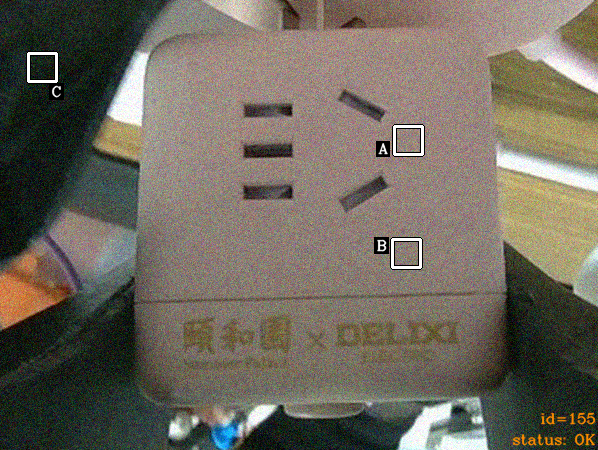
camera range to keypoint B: 0.109 meters
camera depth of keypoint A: 0.111 meters
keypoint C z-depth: 0.114 meters
